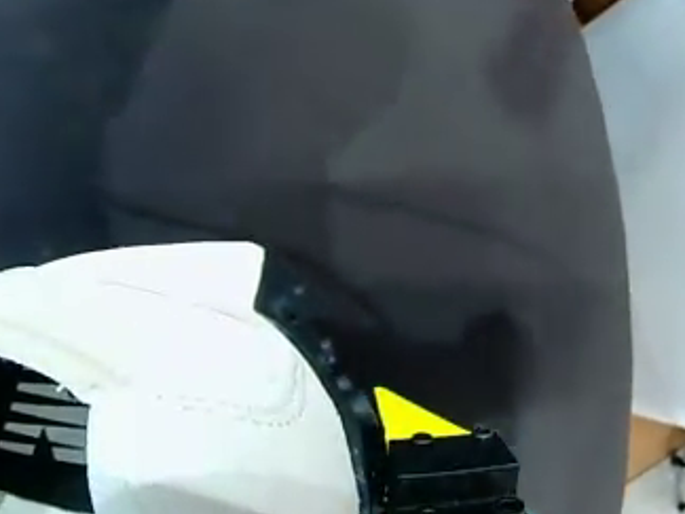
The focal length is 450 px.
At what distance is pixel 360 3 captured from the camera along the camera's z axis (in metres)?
0.44

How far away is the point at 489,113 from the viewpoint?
0.47 meters

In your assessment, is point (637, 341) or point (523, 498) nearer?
point (523, 498)

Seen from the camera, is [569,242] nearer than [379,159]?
No

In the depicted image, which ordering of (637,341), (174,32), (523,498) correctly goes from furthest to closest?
(637,341) > (523,498) > (174,32)

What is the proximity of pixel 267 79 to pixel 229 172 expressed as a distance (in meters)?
0.10

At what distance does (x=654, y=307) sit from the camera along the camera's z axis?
0.90 meters

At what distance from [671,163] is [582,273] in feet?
1.93

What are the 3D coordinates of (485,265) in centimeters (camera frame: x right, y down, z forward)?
(15.0, 1.0, 45.7)

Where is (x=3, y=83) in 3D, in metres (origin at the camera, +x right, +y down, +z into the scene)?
(-0.365, -0.177, 0.351)

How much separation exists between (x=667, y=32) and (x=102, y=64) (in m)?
1.10

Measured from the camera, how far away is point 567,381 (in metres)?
0.47

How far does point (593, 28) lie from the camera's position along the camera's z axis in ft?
3.25

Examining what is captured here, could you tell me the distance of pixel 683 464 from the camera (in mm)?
1451

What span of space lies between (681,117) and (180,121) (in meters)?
0.98

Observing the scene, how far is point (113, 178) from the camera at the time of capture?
1.242ft

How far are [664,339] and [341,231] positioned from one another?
92.8 cm

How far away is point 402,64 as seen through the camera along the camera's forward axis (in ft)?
1.47

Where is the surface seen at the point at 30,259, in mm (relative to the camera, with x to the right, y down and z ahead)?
(-300, 8, 357)

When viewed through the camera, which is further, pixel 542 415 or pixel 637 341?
pixel 637 341

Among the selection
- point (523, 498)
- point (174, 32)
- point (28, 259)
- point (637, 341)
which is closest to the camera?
point (28, 259)

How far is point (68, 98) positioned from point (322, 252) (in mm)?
303

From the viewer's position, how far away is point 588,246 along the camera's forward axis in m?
0.49
